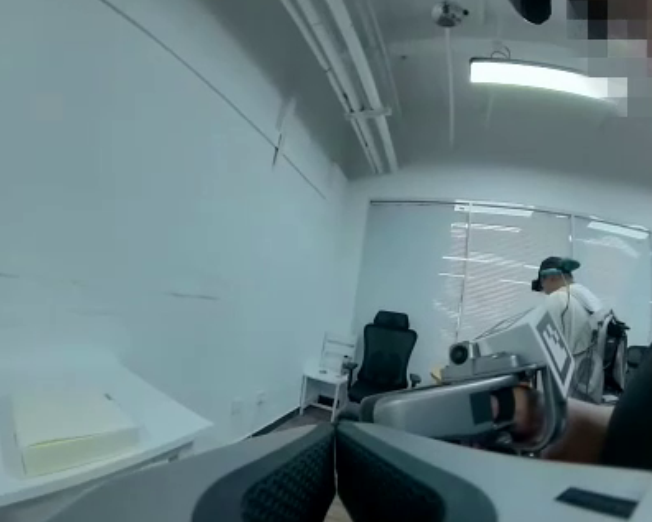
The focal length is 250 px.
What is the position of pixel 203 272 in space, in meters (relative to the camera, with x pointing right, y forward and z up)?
(-0.630, 1.208, -0.047)

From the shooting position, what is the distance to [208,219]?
4.038 ft

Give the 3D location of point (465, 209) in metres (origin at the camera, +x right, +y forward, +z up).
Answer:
(1.419, 2.378, 0.558)

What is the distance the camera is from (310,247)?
219.1 cm

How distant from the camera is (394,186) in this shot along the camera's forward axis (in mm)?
2703

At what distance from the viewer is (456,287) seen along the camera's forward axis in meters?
2.240

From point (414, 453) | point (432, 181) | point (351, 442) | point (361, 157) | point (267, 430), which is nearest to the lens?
point (414, 453)

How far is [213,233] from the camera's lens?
1.265 m

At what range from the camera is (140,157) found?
88.3 centimetres

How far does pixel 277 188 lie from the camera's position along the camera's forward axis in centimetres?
174.2

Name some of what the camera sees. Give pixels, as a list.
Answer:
- folder [71, 425]

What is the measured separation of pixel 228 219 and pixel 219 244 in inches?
5.90

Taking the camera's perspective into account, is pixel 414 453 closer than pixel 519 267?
Yes

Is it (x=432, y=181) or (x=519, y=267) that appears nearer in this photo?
(x=519, y=267)

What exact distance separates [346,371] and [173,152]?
226.0 cm

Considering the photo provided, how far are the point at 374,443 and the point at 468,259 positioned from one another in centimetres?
258.9

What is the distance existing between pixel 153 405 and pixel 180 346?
553 millimetres

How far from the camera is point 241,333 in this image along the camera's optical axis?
1459mm
